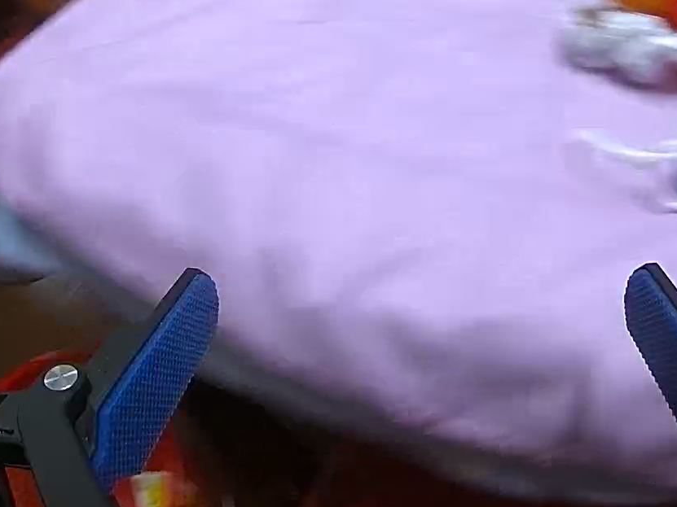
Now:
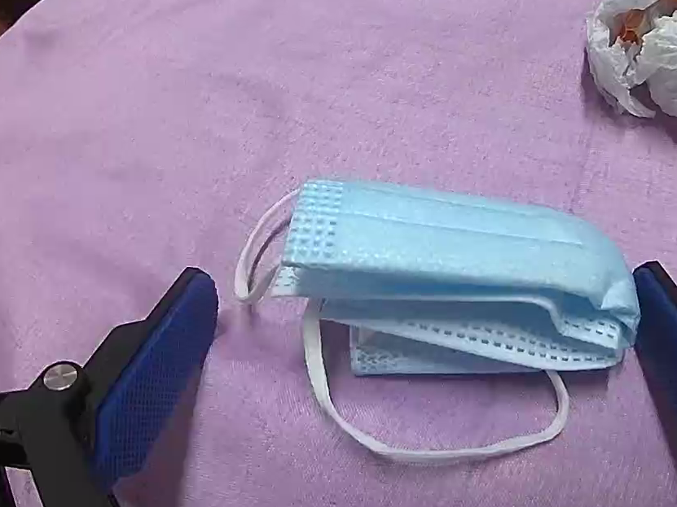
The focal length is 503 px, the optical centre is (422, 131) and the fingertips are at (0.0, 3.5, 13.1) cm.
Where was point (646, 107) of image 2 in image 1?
[598, 62]
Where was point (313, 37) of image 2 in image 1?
[381, 11]
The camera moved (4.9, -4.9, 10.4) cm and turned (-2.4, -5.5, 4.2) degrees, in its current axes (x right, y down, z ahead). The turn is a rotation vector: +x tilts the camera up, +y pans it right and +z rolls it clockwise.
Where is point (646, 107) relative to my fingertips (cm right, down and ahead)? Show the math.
Same point in image 1: (598, 62)
Lens distortion: too large to triangulate
Depth by eye: about 15.0 cm
Right of the camera: about 7.2 cm
Down from the camera: about -0.8 cm
From the fingertips = (right, down, depth) - fingertips = (7.2, -0.8, 15.0) - (0.0, 3.5, 13.1) = (7.2, -4.3, 1.9) cm
Between the fingers? no
